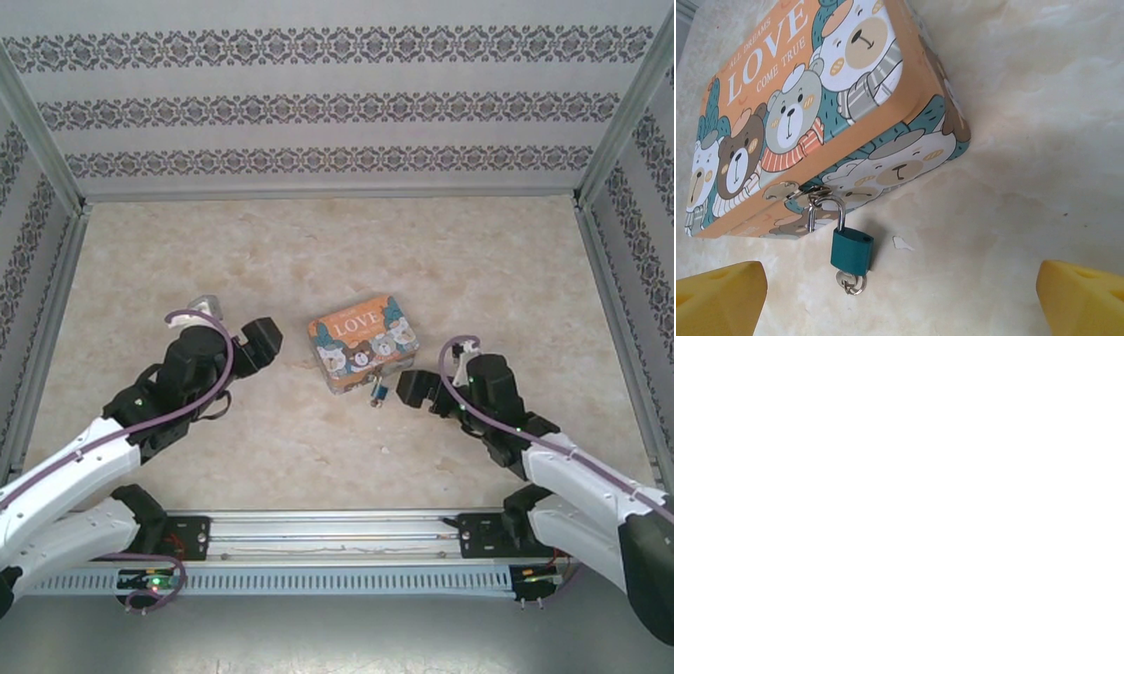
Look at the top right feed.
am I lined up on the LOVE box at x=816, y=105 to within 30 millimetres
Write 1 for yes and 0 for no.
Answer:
0
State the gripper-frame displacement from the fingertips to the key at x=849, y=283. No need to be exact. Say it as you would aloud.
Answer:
thirty-three millimetres to the left / seventy millimetres down / fifty-nine millimetres forward
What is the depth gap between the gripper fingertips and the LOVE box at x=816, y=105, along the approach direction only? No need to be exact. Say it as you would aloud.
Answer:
fifty-two millimetres
